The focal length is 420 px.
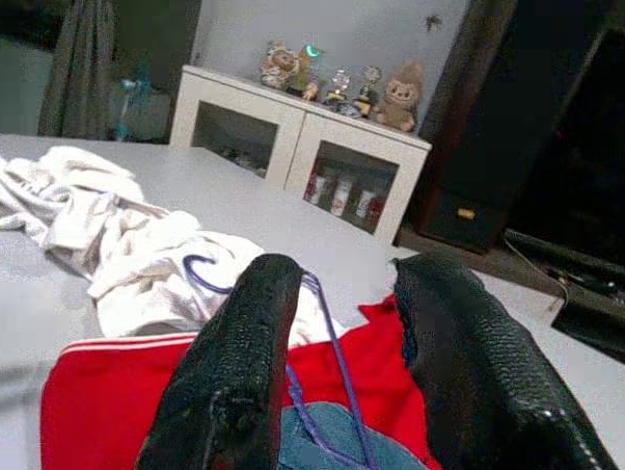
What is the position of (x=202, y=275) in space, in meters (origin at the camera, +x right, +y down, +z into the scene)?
(-0.101, 0.036, 0.388)

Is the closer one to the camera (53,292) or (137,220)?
(53,292)

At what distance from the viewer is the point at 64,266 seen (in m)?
0.450

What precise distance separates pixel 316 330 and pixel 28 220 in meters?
0.341

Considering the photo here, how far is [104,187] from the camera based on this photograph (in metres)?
0.537

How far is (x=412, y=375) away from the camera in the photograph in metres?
0.093

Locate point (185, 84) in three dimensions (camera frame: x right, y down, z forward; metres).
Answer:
(-0.385, -0.454, 1.263)

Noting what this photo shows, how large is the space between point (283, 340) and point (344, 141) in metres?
1.239

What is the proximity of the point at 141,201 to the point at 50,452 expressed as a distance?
375 mm

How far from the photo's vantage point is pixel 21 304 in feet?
1.234

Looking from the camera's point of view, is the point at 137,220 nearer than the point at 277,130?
Yes

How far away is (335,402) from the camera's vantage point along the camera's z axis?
1.206 ft

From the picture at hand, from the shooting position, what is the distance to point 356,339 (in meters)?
0.460

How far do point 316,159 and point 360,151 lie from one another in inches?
5.61

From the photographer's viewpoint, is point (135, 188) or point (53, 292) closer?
point (53, 292)

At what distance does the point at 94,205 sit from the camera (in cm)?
44.6

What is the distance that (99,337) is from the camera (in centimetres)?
36.7

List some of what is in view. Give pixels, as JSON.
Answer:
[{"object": "hanger", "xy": [344, 372]}]
